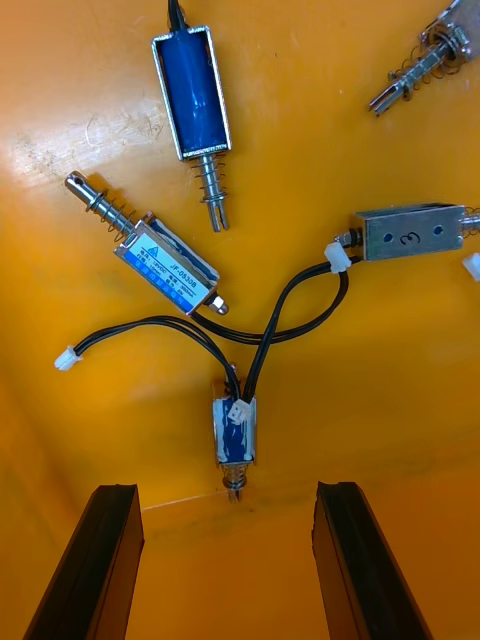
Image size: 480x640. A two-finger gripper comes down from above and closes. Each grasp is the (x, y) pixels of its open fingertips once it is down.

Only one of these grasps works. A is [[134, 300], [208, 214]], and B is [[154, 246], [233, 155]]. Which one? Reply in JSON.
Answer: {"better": "A", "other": "finger_hits_object"}

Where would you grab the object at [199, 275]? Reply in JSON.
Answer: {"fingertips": [[118, 286], [194, 202]]}

